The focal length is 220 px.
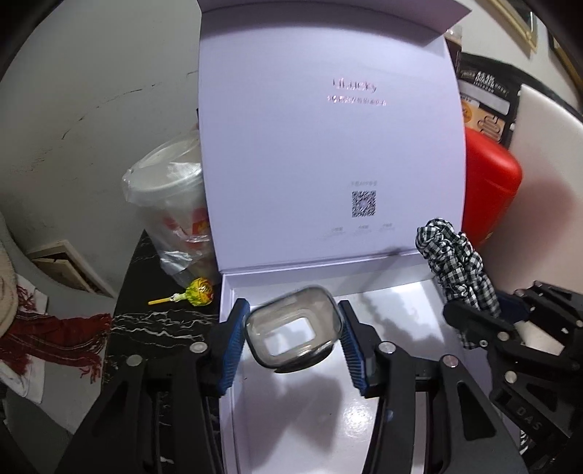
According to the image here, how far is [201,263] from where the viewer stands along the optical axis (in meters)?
0.194

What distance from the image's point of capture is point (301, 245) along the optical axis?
0.164 metres

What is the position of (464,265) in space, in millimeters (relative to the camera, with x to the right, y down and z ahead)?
(106, 12, 106)

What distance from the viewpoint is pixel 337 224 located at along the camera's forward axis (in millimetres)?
160

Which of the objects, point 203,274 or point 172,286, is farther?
point 172,286

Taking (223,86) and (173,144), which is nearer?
(223,86)

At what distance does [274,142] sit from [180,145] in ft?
0.290

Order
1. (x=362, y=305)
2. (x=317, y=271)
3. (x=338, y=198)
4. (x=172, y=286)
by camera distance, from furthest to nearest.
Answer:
(x=172, y=286)
(x=362, y=305)
(x=317, y=271)
(x=338, y=198)

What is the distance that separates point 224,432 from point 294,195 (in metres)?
0.160

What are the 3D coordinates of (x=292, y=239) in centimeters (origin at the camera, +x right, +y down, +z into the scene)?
(0.1, -0.6, 16.1)

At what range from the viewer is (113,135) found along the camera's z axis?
26.4cm

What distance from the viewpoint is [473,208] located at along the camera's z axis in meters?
0.165

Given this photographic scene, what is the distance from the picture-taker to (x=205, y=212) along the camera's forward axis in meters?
0.161

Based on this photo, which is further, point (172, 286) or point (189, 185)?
point (172, 286)

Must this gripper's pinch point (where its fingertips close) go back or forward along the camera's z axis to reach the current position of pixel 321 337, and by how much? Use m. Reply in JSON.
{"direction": "back", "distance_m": 0.036}

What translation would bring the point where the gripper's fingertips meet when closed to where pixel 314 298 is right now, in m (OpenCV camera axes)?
(0.012, -0.009, -0.023)

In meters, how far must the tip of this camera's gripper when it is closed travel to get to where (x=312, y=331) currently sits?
0.032

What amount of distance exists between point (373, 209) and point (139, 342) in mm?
257

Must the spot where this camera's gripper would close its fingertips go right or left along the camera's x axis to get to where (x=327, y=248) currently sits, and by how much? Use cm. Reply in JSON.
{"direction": "right", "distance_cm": 2.8}

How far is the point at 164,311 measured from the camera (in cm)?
20.6

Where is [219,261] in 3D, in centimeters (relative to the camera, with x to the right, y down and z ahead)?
(-5.3, 1.1, 16.3)

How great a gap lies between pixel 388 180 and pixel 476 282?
0.096 metres

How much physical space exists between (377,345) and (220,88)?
0.572ft

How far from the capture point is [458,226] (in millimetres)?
170

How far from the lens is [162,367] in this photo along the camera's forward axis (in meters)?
0.067

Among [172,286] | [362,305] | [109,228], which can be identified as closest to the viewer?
[362,305]

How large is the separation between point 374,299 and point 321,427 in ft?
0.426
